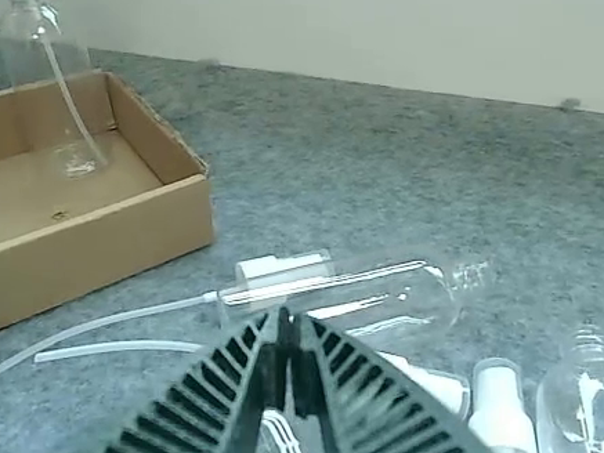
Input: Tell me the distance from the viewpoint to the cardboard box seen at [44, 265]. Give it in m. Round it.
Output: 0.27m
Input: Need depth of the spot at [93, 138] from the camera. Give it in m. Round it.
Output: 0.37m
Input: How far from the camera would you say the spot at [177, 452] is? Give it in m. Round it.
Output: 0.09m
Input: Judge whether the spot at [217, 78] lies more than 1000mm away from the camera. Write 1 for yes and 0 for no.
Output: 0
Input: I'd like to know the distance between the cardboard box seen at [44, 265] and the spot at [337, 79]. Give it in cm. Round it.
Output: 27cm
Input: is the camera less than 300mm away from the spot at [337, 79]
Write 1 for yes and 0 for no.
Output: 0
